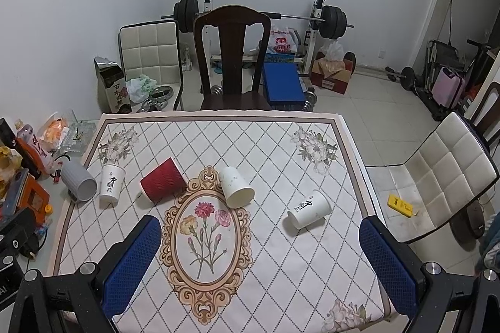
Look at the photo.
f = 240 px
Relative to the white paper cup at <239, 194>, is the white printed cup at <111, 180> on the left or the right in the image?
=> Left.
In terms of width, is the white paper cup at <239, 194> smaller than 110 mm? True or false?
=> True.
